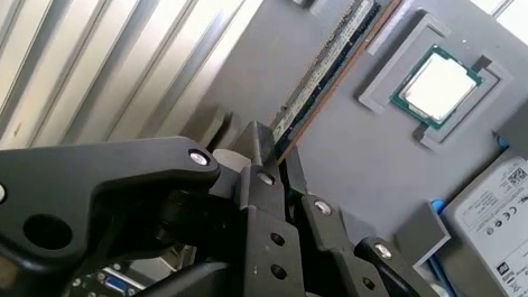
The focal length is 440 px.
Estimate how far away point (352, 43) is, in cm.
12.5
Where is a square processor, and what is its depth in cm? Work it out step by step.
Location: (440, 83)
Opposite edges: (415, 117), (457, 62)
Span in pixels = sqrt((457 - 415)^2 + (117 - 62)^2) = 69 px
Real span: about 3.7 cm
Depth = focal length * real span / span in pixels = 440 * 3.7 / 69 = 23.6 cm
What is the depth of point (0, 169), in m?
0.072
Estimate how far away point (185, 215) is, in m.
0.106
